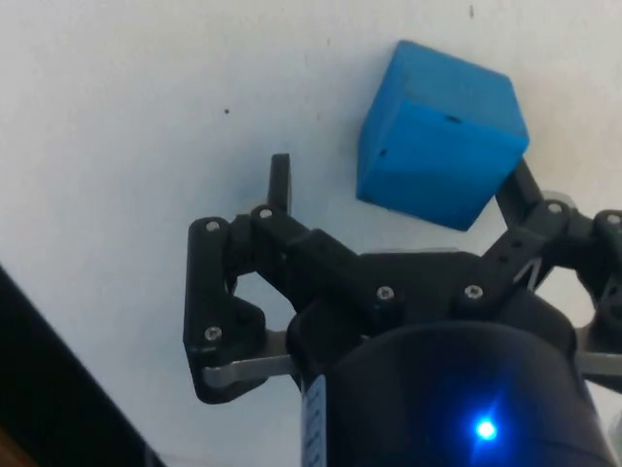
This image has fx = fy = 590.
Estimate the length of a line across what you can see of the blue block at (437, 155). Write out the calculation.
Actual span: about 6.7 cm
Edges: (416, 217), (470, 63)
Span in pixels = sqrt((470 - 416)^2 + (217 - 63)^2) = 163 px
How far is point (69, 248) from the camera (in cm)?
34.9
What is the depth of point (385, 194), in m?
0.22
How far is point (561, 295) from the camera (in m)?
0.34
